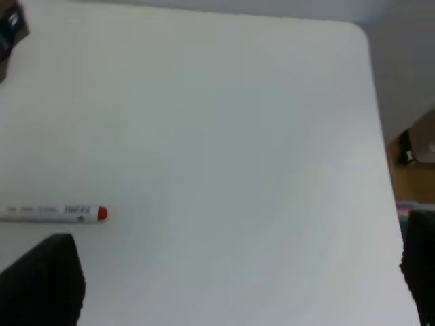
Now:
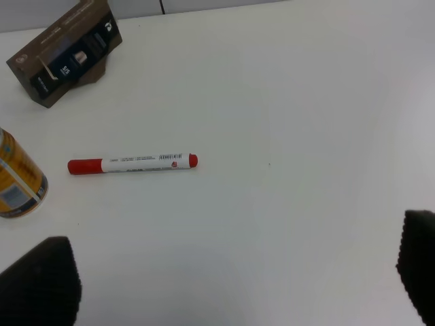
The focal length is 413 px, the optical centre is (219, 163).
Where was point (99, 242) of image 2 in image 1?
out of view
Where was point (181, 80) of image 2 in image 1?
[97, 101]
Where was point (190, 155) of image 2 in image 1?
[99, 208]
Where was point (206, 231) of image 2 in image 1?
[109, 303]
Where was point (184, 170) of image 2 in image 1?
[92, 222]
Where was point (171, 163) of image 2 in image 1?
[77, 216]
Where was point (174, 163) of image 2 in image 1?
[81, 217]
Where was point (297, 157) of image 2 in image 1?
[212, 219]
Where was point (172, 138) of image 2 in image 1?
[82, 180]
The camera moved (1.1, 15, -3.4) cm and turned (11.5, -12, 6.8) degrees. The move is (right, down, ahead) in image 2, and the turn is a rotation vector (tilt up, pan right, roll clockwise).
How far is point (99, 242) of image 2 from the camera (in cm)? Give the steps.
Match in image 1: out of view, so can't triangulate
Depth by eye ~ 41.0 cm
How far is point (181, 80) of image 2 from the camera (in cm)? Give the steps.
Match in image 1: (97, 101)
Lens distortion: small
Without the rotation = (97, 101) rotated by (-11.5, 12, -6.8) degrees = (186, 194)
Parallax in y = 194 - 80 = 114 px
Pixels from centre = 194 - 163 = 31 px
Depth = (focal length * move down - pixels from centre * move ahead) / parallax = (413 * 15 - 31 * (-3.4)) / 114 = (6195 - (-105.4)) / 114 = 6300.4 / 114 = 55.3 cm
